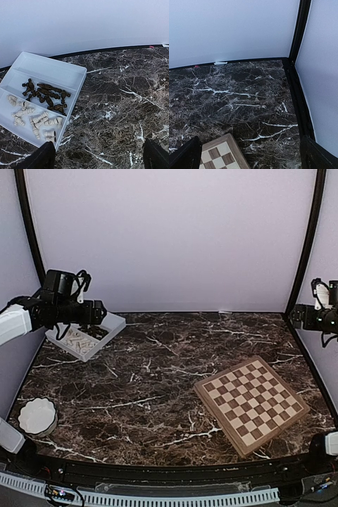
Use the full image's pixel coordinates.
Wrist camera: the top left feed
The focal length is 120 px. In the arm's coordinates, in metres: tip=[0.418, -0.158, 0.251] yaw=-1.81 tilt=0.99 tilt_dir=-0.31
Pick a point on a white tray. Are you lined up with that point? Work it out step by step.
White tray: pixel (52, 61)
Spot straight below the gripper: (90, 152)
Error right in the image ~ -0.132 m
Error up in the image ~ 0.274 m
Image right, in the arm's axes = (cos(yaw), sin(yaw)) = (cos(-1.81), sin(-1.81)) = (-0.237, -0.972)
Image up, in the arm's axes = (-sin(yaw), cos(yaw)) = (0.972, -0.237)
Move = error right * image right + error up * image up = -0.132 * (-0.237, -0.972) + 0.274 * (0.972, -0.237) = (0.298, 0.063) m
Target = tip + move = (0.418, -0.158) + (0.298, 0.063) = (0.716, -0.095) m
Distance to move = sqrt(0.298**2 + 0.063**2) = 0.305 m
Lined up (within 0.02 m)? 0.305 >= 0.02, so no
